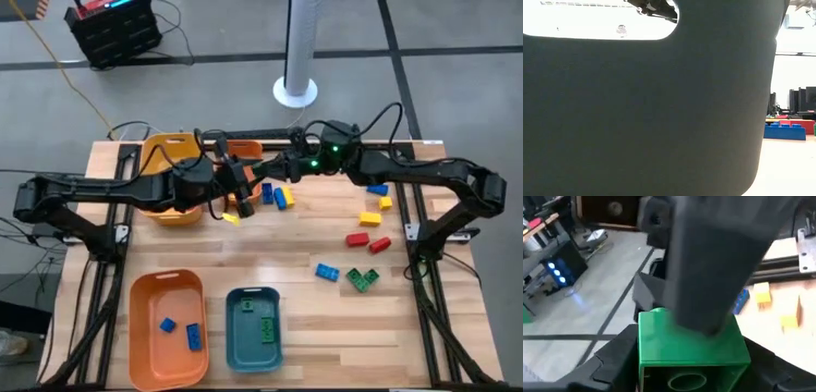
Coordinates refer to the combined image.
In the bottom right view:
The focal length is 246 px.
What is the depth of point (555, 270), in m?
3.321
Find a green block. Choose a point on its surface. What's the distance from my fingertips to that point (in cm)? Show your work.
Where the fingertips would meet: at (677, 336), depth ≈ 11.0 cm
Green block: at (690, 359), depth ≈ 6.9 cm
Forward = object depth − fingertip depth = 6.9 − 11.0 = -4.1 cm
Right of the fingertips ≈ 0.0 cm
Down from the fingertips ≈ 0.0 cm
Distance = √(forward² + right² + down²) = √((-4.1)² + 0.0² + 0.0²) = 4.1 cm
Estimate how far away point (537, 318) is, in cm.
310.6
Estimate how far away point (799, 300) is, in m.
0.479
